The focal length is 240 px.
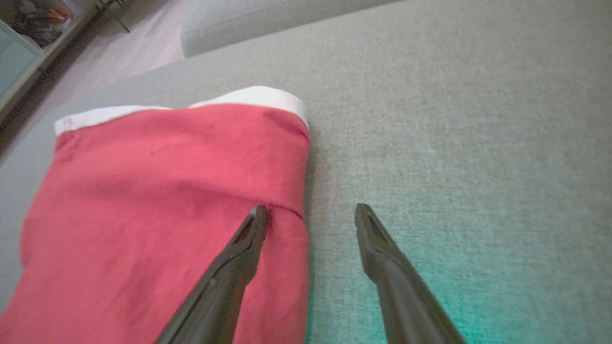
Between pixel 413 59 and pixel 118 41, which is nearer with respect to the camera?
pixel 413 59

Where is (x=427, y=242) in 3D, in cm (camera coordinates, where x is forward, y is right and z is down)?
(10.4, 5.4, 2.3)

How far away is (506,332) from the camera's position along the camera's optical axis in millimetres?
84

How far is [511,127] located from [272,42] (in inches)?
8.53

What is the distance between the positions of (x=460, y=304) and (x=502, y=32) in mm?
166

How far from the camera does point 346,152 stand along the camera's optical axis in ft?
0.444

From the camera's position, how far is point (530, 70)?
0.403 ft

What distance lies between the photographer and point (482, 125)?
0.118 m

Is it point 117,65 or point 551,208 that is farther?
point 117,65

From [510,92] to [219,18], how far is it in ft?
1.532

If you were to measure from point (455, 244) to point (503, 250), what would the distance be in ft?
0.055

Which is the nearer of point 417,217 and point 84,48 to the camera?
point 417,217

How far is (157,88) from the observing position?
271 mm

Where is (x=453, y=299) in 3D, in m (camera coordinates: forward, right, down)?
(0.093, 0.059, 0.043)

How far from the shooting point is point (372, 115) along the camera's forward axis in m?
0.142

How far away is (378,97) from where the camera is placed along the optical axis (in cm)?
14.8

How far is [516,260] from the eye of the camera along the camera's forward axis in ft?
0.296

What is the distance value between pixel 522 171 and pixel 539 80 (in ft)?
0.193

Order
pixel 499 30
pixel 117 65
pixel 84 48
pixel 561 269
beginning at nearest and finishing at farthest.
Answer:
pixel 561 269
pixel 499 30
pixel 117 65
pixel 84 48

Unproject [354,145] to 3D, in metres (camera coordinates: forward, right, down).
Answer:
(0.136, 0.028, -0.026)

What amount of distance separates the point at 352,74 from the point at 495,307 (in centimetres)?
15.5

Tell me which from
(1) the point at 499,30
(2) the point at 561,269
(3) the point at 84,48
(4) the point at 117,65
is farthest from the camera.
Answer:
(3) the point at 84,48

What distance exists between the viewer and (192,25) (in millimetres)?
438
